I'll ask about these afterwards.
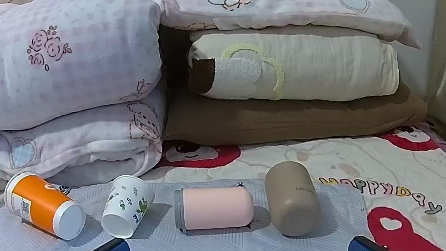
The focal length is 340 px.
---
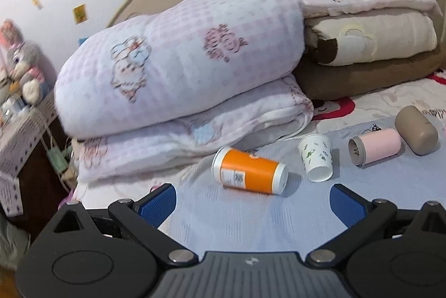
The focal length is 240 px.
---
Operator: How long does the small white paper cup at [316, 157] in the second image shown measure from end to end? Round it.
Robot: 10 cm
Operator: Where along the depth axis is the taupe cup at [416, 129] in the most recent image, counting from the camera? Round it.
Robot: 43 cm
